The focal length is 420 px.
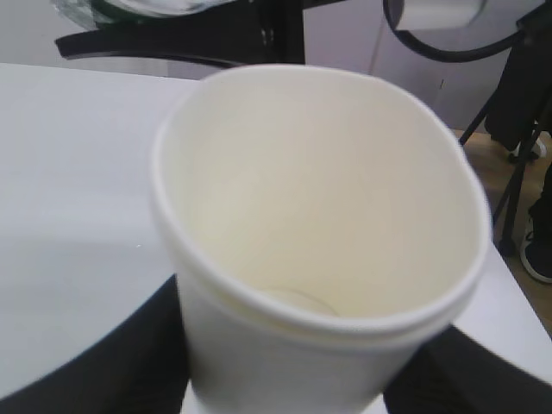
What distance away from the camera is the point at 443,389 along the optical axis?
71 millimetres

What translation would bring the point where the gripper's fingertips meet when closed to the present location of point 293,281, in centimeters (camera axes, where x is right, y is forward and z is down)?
(0.4, 2.2, -0.2)

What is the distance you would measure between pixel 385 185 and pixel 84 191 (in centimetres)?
31.3

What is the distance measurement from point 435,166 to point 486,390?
4.7 centimetres

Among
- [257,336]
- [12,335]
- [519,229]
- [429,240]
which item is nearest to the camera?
[257,336]

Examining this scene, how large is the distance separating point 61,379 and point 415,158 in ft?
0.28

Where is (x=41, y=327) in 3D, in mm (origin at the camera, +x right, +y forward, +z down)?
(-139, 255, 80)

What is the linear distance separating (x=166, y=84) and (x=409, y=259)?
50.4 cm

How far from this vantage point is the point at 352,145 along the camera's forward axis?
0.11m

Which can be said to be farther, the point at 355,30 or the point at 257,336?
the point at 355,30

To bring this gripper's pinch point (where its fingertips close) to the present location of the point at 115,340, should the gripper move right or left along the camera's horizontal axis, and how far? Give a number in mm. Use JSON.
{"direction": "left", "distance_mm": 34}

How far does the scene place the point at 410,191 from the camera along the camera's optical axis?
102 mm

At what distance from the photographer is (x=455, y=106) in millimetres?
1858

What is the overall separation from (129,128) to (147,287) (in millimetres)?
221

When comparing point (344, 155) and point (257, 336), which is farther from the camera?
point (344, 155)

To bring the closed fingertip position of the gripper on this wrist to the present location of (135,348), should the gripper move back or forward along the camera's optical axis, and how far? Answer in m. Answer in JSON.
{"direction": "back", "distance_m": 0.040}

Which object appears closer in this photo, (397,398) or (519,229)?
(397,398)

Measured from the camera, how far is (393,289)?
102mm

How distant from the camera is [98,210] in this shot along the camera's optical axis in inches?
13.48

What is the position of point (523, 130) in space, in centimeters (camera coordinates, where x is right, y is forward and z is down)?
(77.9, 135.0, -19.6)

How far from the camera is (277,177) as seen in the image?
0.12 meters

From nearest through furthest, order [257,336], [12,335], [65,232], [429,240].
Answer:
[257,336], [429,240], [12,335], [65,232]

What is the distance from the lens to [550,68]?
1.20 m

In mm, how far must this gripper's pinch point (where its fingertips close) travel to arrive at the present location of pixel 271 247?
21

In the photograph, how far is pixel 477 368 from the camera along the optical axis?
0.240 feet

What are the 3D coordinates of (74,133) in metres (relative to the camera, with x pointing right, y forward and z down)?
(-0.203, 0.431, -0.060)

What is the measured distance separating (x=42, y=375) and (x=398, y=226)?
22.0 centimetres
